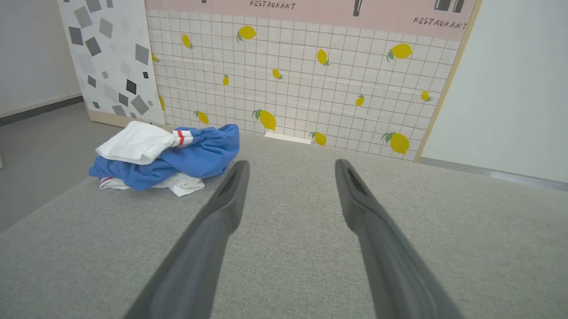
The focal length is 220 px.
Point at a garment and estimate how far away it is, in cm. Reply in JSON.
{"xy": [202, 160], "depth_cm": 28.7}
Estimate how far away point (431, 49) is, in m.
0.740
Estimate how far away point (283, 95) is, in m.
0.937
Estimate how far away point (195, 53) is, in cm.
94.0
